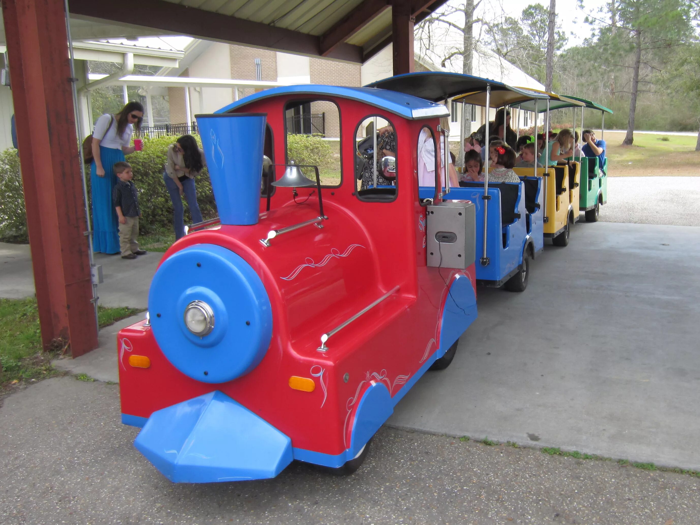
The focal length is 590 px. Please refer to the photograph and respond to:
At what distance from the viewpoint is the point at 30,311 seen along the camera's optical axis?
563 centimetres

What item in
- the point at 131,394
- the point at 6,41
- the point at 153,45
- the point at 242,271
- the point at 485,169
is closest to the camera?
the point at 242,271

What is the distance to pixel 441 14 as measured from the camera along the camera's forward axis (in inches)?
660

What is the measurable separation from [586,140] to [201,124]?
29.6 ft

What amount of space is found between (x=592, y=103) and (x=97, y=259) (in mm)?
7738

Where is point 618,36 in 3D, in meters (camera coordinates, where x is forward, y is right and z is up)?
(40.95, 18.48, 15.58)

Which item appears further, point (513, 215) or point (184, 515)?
point (513, 215)

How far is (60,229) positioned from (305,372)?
266 centimetres

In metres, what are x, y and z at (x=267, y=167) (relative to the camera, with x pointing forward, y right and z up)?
(4.01, -0.56, 0.64)

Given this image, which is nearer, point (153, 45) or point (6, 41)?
point (6, 41)

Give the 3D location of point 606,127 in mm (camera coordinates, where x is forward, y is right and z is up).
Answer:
(44358, 19150, 10041)

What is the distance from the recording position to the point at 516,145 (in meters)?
9.06

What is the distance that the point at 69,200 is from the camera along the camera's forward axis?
175 inches

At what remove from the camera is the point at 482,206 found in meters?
5.33

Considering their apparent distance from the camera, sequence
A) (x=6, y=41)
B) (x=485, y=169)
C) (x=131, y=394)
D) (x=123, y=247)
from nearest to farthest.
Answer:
1. (x=131, y=394)
2. (x=6, y=41)
3. (x=485, y=169)
4. (x=123, y=247)

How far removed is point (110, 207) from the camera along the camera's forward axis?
303 inches

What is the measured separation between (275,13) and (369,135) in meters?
3.42

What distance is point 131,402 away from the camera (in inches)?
130

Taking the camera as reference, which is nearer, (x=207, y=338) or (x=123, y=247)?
(x=207, y=338)

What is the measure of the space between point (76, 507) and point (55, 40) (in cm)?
324

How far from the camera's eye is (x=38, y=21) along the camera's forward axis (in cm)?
418

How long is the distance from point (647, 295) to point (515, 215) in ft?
5.54

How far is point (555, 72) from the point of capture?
34.5 m
